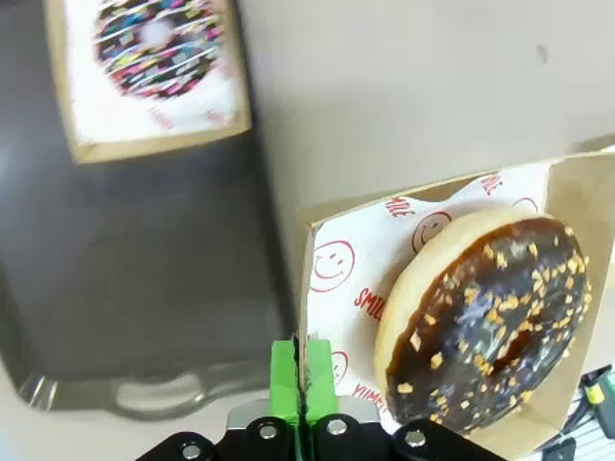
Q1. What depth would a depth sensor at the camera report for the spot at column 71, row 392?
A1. 42.9 cm.

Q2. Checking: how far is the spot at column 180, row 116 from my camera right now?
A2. 34.8 cm.

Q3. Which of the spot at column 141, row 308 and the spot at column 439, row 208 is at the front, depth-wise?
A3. The spot at column 439, row 208.

